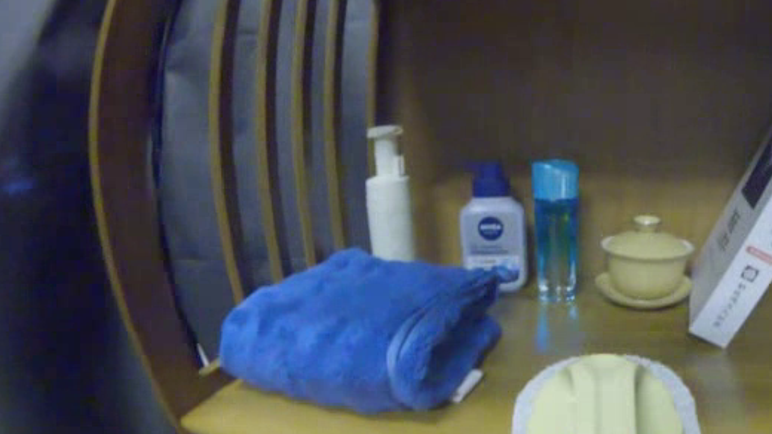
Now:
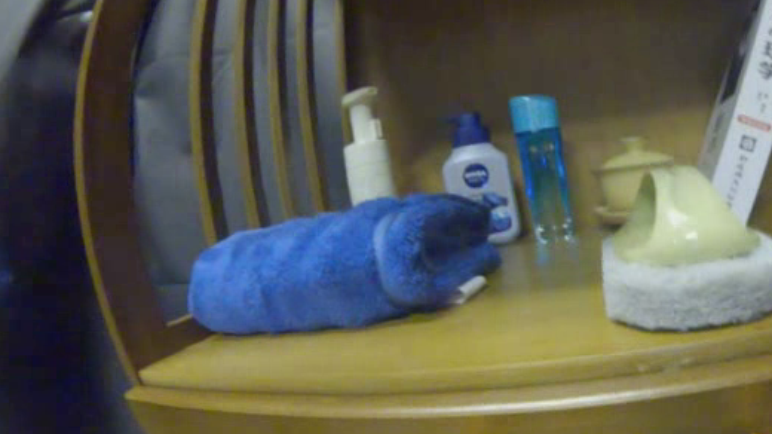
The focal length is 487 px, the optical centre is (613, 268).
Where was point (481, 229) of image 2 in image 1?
[487, 299]
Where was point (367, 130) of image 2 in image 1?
[390, 165]
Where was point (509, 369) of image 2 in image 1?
out of view
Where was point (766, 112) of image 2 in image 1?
out of view
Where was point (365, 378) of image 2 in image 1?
out of view
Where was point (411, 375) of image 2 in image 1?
out of view
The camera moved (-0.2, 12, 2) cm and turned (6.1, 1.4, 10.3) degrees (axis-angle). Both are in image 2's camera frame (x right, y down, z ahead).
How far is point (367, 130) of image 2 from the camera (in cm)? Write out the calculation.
Match in image 1: (390, 165)
Lens distortion: too large to triangulate
Depth ≈ 39.1 cm
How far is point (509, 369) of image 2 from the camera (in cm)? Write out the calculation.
Match in image 1: out of view, so can't triangulate
Depth ≈ 15.9 cm
